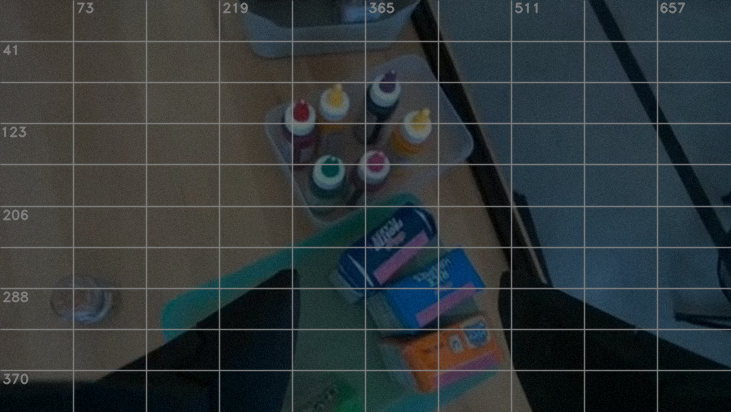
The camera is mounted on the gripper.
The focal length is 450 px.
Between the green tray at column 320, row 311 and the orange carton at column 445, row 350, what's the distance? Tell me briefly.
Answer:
Approximately 15.5 cm.
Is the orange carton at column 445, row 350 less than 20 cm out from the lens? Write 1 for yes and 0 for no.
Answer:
0
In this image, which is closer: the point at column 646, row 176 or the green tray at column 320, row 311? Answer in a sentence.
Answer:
That would be the green tray at column 320, row 311.
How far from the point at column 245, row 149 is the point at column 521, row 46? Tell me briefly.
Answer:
Somewhere around 145.8 cm.
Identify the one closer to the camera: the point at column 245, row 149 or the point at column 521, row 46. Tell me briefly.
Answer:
Looks like the point at column 245, row 149.
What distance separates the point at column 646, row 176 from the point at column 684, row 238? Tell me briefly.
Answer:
About 24.6 cm.
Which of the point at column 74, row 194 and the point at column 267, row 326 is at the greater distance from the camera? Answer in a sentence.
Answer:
The point at column 74, row 194 is farther.
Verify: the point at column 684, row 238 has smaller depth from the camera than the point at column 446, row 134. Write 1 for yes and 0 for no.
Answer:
0
